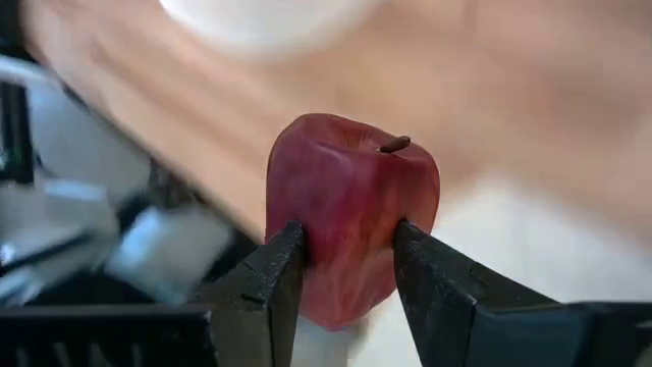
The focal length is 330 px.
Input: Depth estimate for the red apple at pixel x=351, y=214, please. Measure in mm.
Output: 88 mm
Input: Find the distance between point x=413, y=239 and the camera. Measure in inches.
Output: 3.6 in
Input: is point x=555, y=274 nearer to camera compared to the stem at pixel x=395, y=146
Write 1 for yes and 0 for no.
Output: 0
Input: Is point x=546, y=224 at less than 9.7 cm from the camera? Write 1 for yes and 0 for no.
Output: 0
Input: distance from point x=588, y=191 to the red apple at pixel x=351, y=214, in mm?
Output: 209 mm
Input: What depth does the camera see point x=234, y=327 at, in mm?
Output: 41 mm
